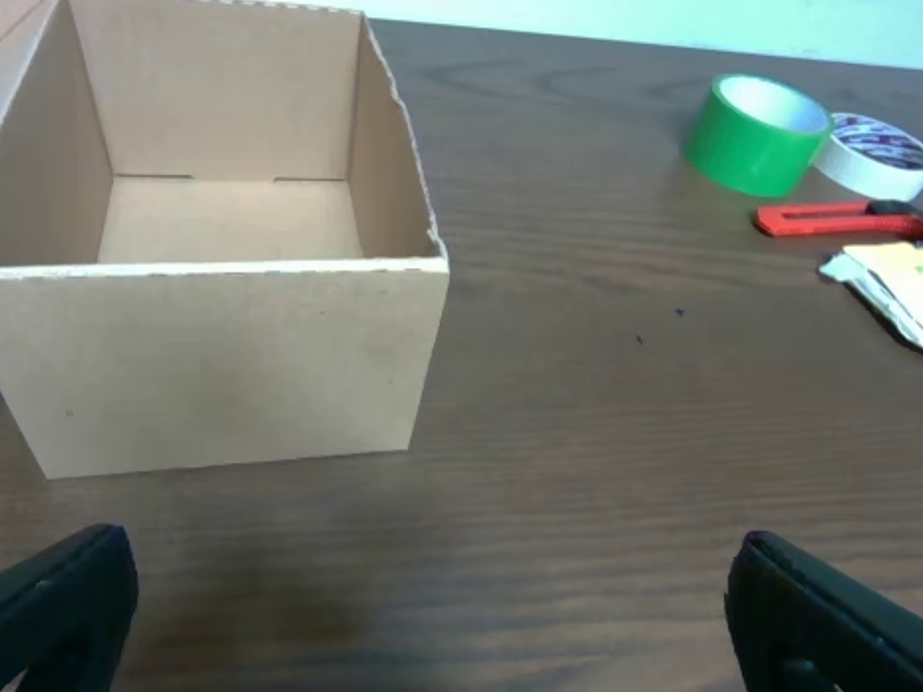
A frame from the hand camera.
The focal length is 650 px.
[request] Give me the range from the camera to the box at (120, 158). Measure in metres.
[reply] Estimated at 0.342 m.
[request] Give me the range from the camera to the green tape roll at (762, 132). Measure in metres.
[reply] Estimated at 0.423 m.
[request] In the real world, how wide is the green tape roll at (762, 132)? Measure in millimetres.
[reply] I'd put it at 80 mm.
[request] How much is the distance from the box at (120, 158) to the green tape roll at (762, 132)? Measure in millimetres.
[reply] Estimated: 395 mm.
